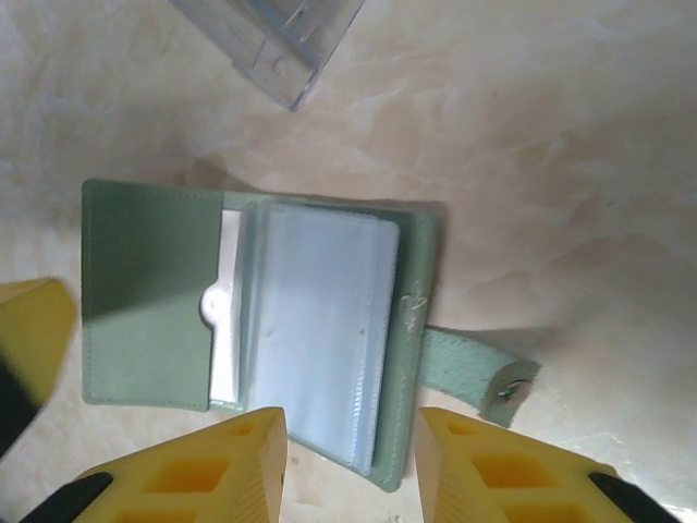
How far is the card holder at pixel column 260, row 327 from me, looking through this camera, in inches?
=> roughly 7.7in
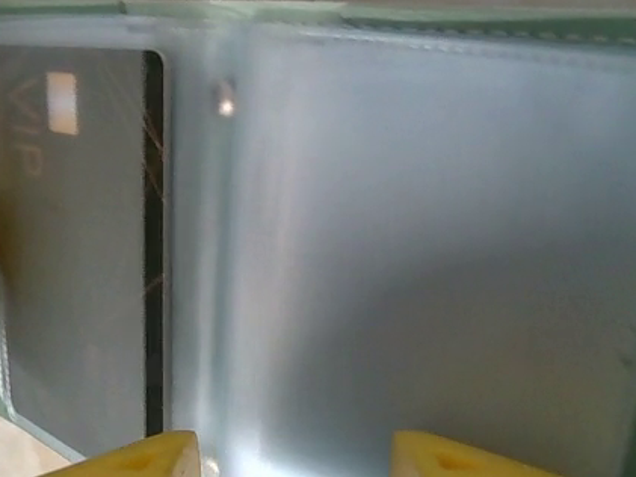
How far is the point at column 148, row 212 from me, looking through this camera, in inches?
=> roughly 4.3in
